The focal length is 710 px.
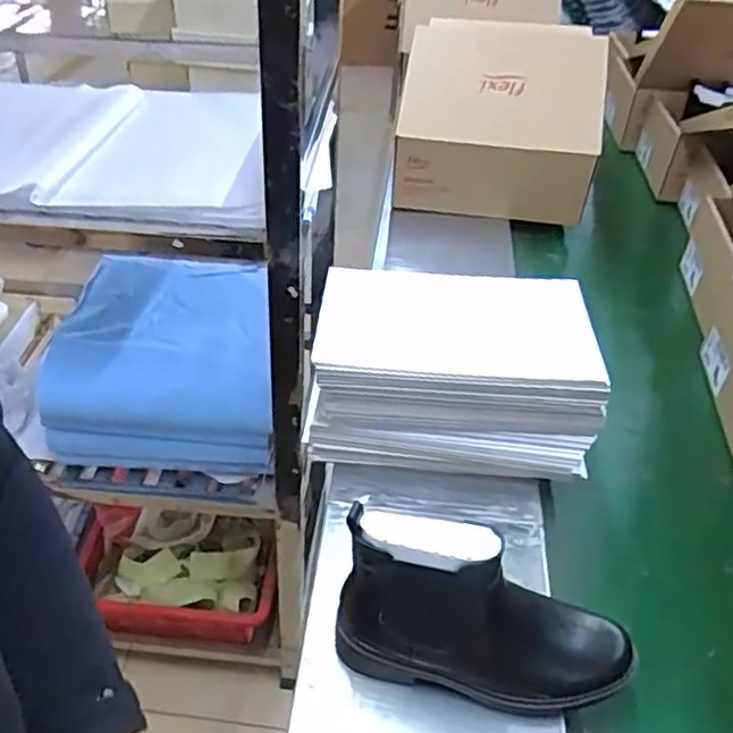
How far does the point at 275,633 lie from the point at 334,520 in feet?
2.102

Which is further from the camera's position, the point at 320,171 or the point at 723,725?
the point at 320,171

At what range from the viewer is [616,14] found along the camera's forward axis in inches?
98.95

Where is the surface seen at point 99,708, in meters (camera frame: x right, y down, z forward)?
(-0.135, 0.172, 0.342)

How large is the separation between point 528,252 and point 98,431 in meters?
0.805

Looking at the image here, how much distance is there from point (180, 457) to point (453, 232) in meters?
0.650

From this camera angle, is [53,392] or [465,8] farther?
[465,8]

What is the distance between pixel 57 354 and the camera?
1.009 m

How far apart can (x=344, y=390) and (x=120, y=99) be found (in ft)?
2.067

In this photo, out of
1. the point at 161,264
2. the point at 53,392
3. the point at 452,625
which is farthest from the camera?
the point at 161,264

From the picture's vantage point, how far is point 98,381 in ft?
3.293

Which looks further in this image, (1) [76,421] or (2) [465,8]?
(2) [465,8]

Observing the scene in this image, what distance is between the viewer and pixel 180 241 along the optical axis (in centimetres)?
79.5

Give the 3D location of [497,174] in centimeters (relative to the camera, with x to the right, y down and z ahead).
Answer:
(22.4, -33.0, 125.5)

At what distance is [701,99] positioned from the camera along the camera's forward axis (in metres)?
1.535

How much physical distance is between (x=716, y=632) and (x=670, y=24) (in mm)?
1276

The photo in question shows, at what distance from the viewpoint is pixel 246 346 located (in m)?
1.027

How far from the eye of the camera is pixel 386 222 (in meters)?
1.363

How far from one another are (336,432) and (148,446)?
0.374 m

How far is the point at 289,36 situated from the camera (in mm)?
648

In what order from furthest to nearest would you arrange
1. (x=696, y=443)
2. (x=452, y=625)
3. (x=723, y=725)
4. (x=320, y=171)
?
1. (x=696, y=443)
2. (x=320, y=171)
3. (x=723, y=725)
4. (x=452, y=625)

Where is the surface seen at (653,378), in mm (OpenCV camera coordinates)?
(405, 19, 1029)

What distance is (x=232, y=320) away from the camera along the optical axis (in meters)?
1.075
